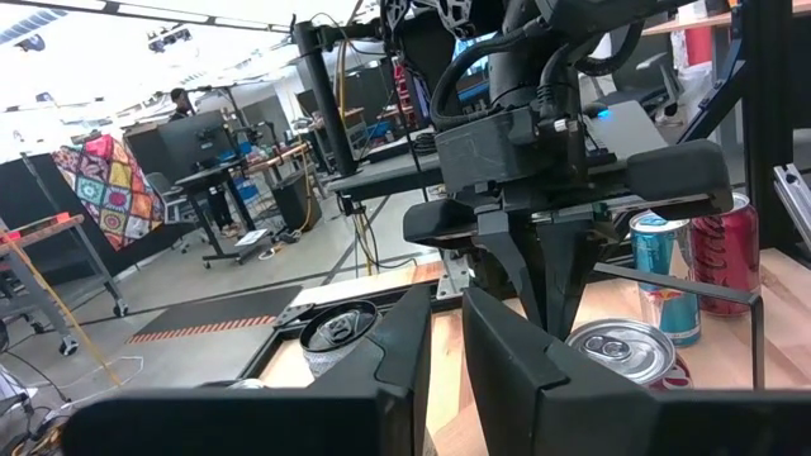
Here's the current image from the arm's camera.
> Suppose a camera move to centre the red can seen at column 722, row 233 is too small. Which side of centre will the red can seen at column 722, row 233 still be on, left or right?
right
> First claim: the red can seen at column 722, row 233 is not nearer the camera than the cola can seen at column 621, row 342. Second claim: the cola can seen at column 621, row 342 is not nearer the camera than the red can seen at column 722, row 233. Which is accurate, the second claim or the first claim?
the first claim
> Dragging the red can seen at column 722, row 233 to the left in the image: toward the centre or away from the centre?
toward the centre
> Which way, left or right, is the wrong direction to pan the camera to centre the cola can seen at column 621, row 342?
left
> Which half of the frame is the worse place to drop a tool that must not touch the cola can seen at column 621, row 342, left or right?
right
